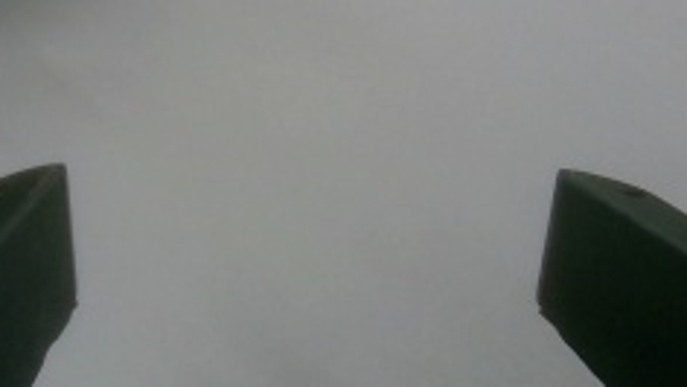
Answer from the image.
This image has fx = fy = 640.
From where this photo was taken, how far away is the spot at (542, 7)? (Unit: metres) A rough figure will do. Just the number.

0.33

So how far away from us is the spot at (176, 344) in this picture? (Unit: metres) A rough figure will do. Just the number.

0.20

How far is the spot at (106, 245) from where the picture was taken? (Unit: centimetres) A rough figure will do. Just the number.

22

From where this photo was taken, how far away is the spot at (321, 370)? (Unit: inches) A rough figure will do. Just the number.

8

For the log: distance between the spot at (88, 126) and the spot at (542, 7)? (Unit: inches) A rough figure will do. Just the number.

9

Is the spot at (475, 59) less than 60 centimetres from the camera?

yes

